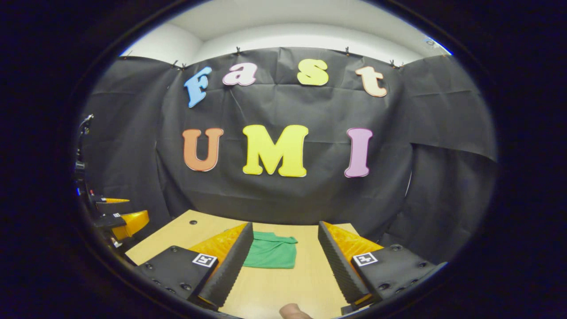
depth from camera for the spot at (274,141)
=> Approximately 772 millimeters
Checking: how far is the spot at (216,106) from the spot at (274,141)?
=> Approximately 468 millimeters
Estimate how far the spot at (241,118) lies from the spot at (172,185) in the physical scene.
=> Approximately 736 millimeters
